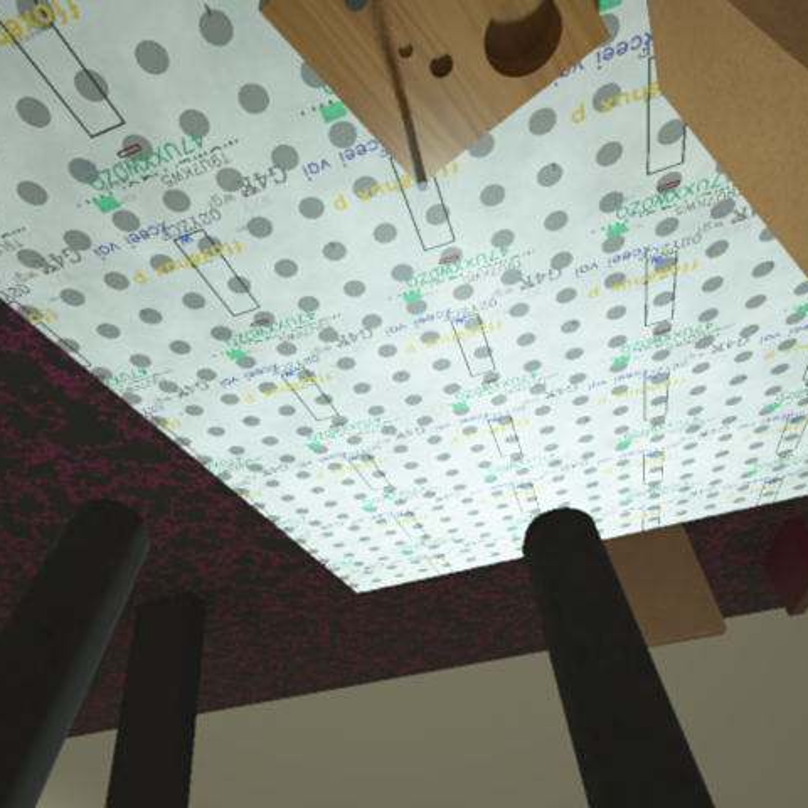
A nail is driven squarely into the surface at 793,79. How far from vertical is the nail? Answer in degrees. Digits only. 90
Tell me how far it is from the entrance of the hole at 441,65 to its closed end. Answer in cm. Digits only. 0.7
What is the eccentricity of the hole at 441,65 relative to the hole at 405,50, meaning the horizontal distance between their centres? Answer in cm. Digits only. 2.1
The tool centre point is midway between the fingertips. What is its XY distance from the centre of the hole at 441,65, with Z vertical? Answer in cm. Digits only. 7.9
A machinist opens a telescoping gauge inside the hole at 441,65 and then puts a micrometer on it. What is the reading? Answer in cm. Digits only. 1.3
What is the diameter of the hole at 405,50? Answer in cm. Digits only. 0.8
